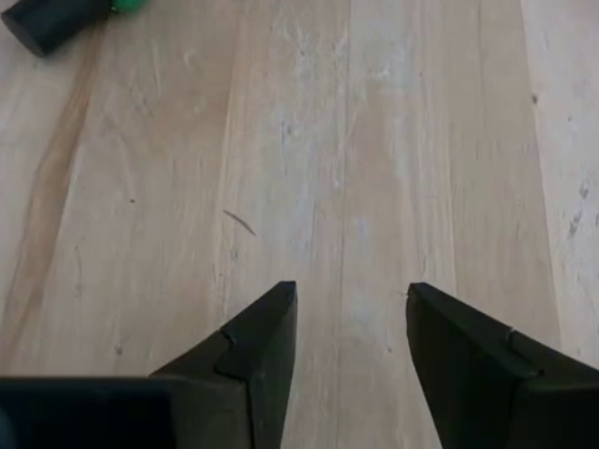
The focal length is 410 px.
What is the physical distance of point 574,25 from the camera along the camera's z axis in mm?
210

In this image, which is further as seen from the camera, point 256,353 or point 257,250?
point 257,250

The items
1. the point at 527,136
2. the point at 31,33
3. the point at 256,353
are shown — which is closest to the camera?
the point at 256,353

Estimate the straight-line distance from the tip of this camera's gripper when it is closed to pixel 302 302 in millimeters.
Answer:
33

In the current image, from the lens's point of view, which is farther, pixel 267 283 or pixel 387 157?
pixel 387 157

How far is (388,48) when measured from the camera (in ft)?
0.58

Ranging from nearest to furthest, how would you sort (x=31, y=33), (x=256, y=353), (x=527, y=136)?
(x=256, y=353), (x=31, y=33), (x=527, y=136)

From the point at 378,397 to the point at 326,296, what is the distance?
3.8 centimetres

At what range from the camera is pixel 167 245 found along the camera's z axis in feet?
0.43

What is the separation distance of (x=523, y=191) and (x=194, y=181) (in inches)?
5.43

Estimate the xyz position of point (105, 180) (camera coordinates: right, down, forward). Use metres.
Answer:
(-0.063, -0.014, 0.133)

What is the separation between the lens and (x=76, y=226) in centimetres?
12.7

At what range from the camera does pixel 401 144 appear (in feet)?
0.54

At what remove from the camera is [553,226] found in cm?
17.2

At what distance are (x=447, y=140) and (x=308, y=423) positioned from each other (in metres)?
0.12

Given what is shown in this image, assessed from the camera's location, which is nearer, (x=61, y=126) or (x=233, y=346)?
(x=233, y=346)

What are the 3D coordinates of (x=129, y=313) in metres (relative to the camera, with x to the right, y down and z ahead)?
(-0.052, 0.027, 0.124)

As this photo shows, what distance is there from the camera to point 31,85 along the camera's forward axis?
0.14 metres

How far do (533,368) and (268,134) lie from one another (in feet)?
0.39

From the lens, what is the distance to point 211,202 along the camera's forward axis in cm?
14.0

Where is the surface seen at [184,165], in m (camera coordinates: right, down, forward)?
(-0.040, -0.020, 0.141)

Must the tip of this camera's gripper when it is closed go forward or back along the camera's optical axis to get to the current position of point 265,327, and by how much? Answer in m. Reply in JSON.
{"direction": "back", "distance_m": 0.033}

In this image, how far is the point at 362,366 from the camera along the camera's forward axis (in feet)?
0.45

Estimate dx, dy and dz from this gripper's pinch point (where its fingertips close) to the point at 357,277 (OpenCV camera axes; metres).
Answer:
(0.007, 0.000, 0.036)

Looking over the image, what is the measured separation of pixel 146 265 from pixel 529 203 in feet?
0.51

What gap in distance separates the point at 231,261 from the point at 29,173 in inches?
2.70

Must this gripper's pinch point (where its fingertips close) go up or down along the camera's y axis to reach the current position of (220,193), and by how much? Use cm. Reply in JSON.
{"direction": "up", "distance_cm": 3.0}
